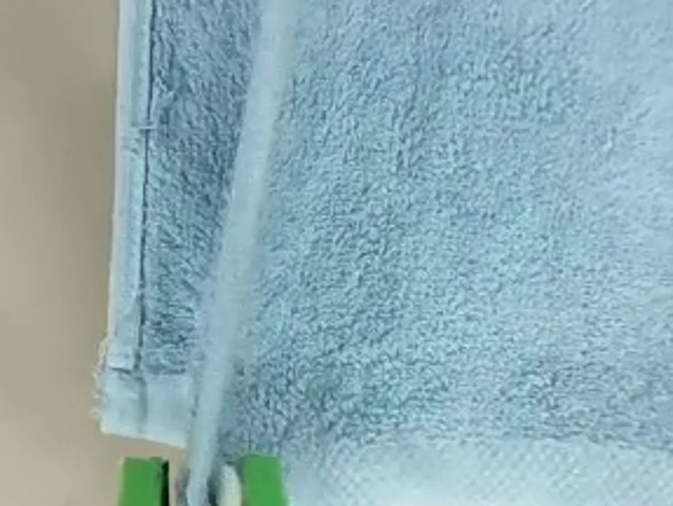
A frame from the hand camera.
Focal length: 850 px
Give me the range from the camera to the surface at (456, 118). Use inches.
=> Approximately 6.7 inches
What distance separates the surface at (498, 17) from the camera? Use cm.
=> Approximately 16.5 centimeters
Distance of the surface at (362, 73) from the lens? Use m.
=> Approximately 0.167 meters
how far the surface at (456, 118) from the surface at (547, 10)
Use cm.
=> Approximately 2.9 centimeters
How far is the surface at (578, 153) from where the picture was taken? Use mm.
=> Approximately 173 millimeters
